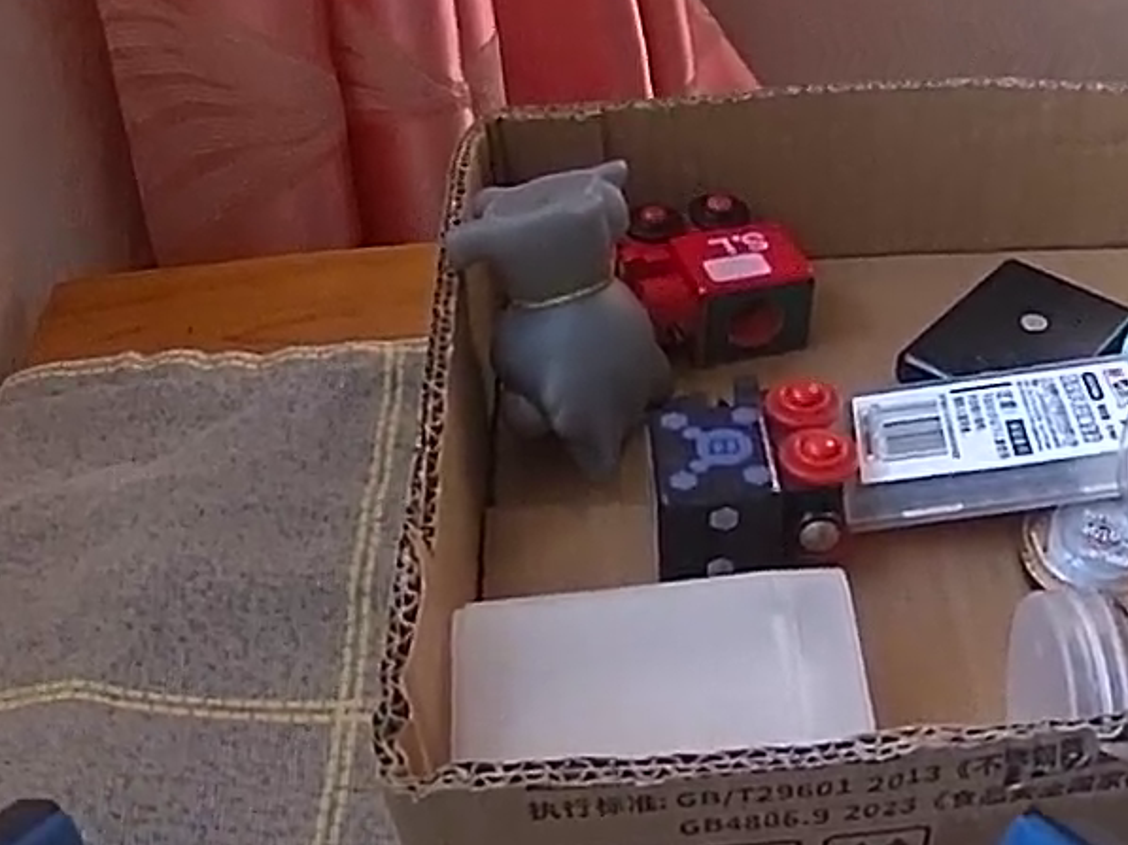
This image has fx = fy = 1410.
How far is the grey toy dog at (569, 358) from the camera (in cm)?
36.2
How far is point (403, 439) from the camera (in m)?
0.41
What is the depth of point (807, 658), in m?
0.28
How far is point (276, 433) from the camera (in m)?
0.42
